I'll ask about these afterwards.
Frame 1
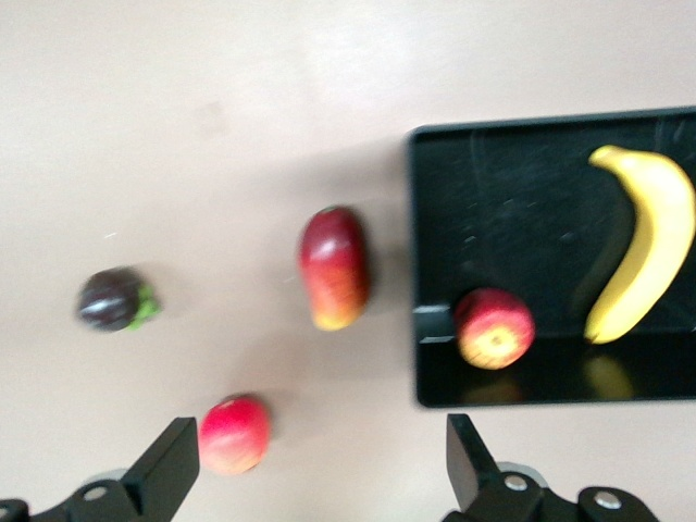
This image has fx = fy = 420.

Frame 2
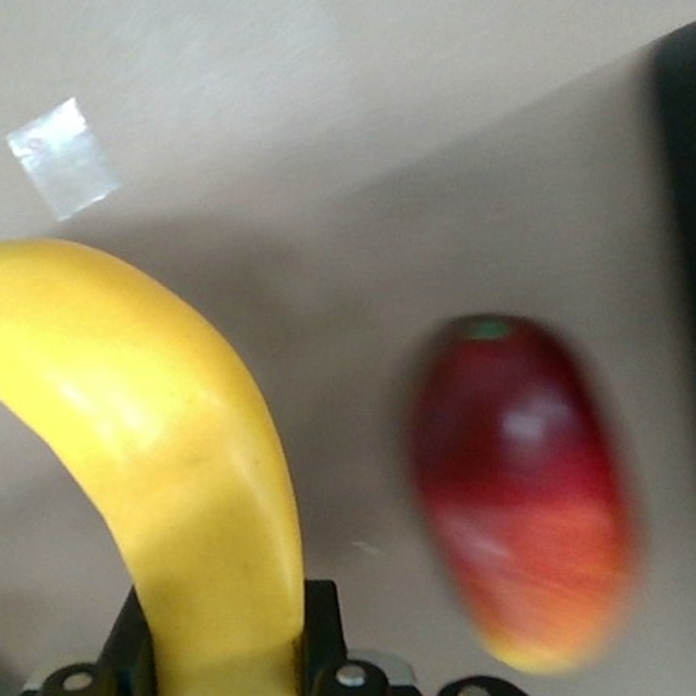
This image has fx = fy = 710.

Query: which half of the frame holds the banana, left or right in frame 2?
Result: Left.
